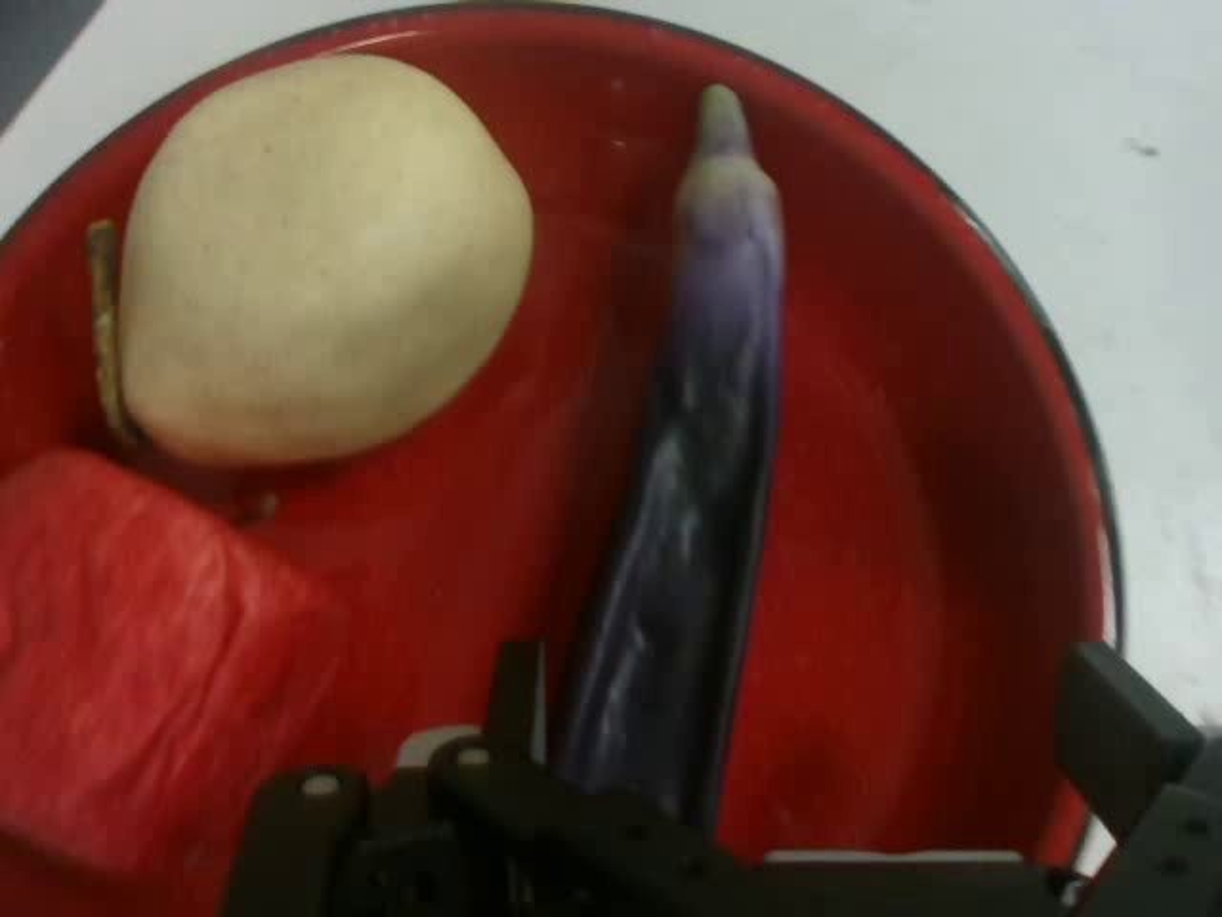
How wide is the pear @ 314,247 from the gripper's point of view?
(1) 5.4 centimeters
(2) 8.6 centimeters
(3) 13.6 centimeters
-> 2
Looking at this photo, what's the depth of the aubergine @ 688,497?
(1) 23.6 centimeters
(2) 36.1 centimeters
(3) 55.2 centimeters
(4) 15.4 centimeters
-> 1
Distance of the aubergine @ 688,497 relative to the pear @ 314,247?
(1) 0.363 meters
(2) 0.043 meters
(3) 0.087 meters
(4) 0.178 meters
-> 3
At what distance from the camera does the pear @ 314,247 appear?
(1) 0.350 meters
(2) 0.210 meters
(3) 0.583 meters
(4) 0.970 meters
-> 2
